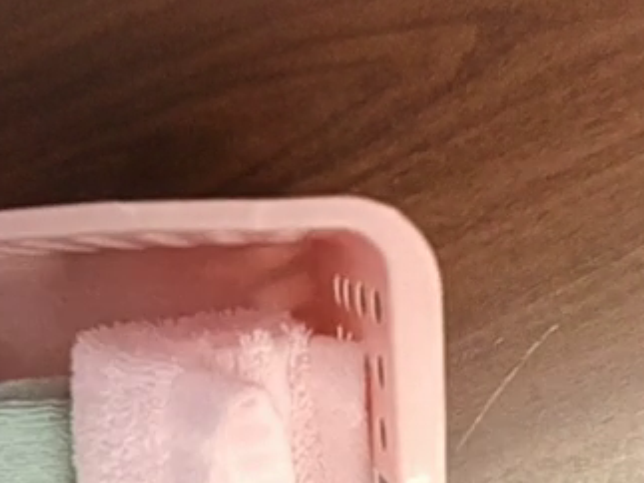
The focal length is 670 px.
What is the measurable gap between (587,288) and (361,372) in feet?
0.358

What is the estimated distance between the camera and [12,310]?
0.206 meters

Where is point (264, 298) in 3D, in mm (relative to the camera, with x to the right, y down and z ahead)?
(-18, 18, 214)

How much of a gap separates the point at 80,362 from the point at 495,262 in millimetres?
138

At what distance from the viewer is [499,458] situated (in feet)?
0.737

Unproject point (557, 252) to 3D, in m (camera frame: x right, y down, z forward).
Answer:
(0.083, 0.004, 0.226)

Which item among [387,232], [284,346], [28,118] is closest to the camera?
[387,232]

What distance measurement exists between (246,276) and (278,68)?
0.226 ft

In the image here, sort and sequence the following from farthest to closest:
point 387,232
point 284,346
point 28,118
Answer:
point 28,118
point 284,346
point 387,232

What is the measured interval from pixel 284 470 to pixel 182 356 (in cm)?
3.6

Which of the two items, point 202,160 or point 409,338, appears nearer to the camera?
point 409,338

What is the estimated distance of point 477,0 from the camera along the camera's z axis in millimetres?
223

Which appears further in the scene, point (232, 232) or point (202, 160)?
point (202, 160)

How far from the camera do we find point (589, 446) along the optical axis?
22.8 cm

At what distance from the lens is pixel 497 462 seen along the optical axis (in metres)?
0.225

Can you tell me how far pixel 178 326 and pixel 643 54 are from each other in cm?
19.4

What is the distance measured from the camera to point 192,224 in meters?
0.133

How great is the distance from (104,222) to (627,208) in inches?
7.25

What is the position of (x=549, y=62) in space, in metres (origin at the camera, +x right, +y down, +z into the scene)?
(0.082, -0.063, 0.226)

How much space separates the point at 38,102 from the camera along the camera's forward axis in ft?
0.685

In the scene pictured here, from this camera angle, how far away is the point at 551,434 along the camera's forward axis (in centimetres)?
22.7

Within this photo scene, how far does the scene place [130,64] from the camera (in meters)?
0.212

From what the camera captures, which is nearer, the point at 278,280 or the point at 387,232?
the point at 387,232
